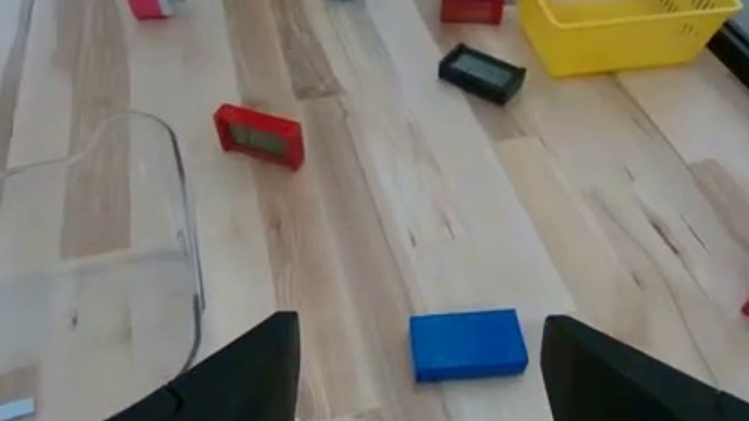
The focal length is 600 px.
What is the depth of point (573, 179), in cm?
42.8
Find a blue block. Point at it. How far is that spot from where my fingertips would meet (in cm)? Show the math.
Where the fingertips would meet: pixel (423, 338), depth ≈ 10.9 cm
Blue block: pixel (466, 344), depth ≈ 33.2 cm
Forward = object depth − fingertip depth = 33.2 − 10.9 = 22.3 cm
Right of the fingertips ≈ 4.5 cm
Down from the fingertips ≈ 4.1 cm
Total distance = √(forward² + right² + down²) = √(22.3² + 4.5² + 4.1²) = 23.1 cm
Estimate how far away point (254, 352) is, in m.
0.087
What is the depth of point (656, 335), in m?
0.352
